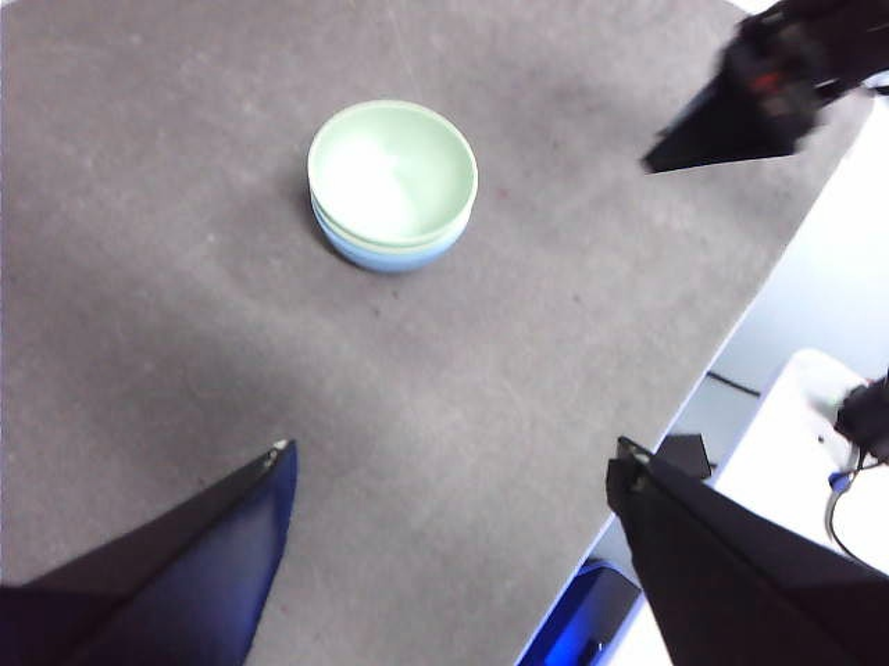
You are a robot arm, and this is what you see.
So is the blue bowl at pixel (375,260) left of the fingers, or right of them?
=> left
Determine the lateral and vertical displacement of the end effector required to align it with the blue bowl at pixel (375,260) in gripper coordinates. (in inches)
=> 2.6 in to the left / 2.2 in down
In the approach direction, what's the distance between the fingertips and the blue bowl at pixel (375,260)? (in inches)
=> approx. 16.0 in
